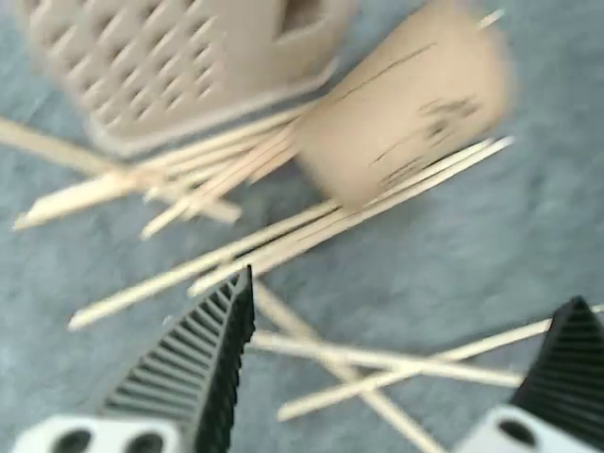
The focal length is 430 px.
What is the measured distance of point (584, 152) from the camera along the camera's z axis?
227mm

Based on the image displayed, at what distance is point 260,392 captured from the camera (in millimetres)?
199

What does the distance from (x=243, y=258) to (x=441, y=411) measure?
12.1 cm

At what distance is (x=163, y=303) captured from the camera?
0.642ft

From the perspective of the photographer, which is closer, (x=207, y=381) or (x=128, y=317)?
(x=207, y=381)

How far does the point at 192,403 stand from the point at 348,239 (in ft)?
0.451

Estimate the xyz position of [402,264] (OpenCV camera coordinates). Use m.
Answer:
(0.054, 0.020, 0.212)

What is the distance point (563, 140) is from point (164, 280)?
21.5cm

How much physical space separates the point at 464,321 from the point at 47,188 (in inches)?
8.15

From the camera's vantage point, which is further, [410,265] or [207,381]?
[410,265]

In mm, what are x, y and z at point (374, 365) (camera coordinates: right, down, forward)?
(39, 68, 206)

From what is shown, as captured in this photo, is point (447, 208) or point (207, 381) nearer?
point (207, 381)

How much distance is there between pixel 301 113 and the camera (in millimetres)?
208

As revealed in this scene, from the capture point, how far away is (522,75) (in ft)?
0.737

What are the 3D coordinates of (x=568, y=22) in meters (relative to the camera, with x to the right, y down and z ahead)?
(0.147, -0.108, 0.229)

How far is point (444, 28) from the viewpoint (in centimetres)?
15.2

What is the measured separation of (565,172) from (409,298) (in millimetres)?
108

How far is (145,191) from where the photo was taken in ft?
0.652

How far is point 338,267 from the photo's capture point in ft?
0.680

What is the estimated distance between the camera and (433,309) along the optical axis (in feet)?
0.697

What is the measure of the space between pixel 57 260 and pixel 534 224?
0.761 ft
